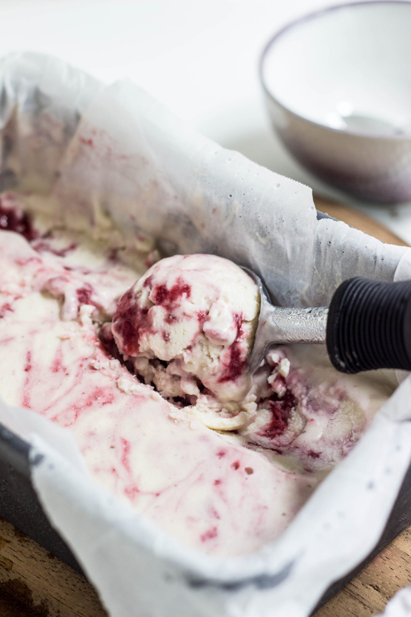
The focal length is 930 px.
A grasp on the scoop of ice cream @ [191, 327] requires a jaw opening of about 5 centimeters.
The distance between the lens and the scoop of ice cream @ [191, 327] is 31 centimeters.
